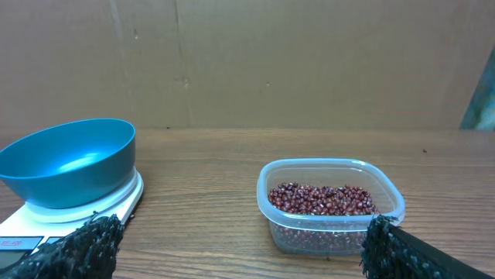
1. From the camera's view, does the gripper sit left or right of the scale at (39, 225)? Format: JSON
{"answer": "right"}
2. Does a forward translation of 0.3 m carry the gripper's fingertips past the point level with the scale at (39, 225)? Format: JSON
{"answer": true}
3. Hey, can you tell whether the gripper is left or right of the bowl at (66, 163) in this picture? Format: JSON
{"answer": "right"}
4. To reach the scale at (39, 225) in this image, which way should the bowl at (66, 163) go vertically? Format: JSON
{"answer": "down"}
